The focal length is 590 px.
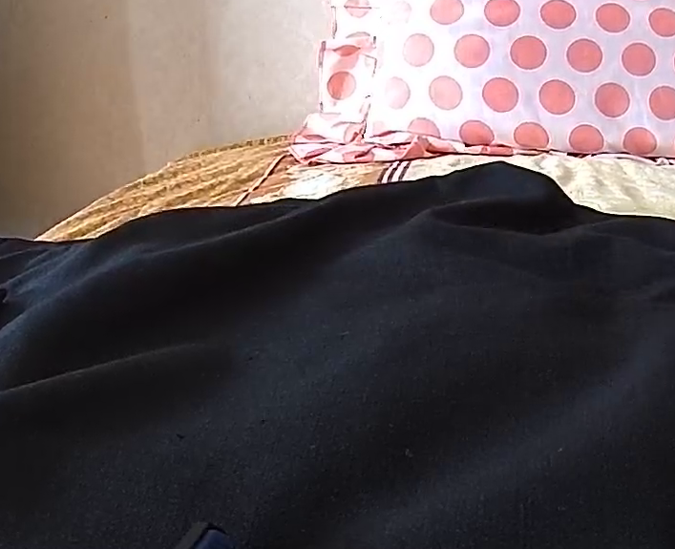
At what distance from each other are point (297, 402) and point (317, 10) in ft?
1.779

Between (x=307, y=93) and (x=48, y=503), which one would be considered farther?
(x=307, y=93)

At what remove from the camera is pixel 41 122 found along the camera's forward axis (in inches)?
28.07

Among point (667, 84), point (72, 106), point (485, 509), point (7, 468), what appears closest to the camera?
point (485, 509)

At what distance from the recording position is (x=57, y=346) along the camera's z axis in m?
0.179

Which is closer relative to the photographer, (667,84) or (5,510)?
(5,510)

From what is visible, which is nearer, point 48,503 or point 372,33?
point 48,503

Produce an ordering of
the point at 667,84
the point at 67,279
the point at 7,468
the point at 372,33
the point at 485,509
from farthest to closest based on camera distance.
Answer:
the point at 372,33
the point at 667,84
the point at 67,279
the point at 7,468
the point at 485,509

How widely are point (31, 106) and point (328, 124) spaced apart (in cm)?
45.9

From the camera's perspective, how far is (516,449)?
4.88 inches

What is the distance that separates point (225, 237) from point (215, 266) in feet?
0.051

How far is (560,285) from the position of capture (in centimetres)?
18.6

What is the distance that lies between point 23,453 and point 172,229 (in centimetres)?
12.5

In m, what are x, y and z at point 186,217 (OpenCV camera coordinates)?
(-0.068, -0.026, 0.255)

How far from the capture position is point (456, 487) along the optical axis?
0.117 metres

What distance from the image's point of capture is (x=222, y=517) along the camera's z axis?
0.392 feet

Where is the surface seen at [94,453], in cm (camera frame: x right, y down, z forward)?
(-6.6, 4.3, 14.1)

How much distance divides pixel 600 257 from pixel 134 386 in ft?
0.545

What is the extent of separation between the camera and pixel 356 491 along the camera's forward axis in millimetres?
121

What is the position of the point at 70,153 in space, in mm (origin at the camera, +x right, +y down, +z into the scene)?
(-364, -170, 721)

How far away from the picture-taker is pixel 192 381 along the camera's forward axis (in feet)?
0.543

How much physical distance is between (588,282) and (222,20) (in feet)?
1.851

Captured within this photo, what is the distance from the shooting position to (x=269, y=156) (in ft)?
1.664
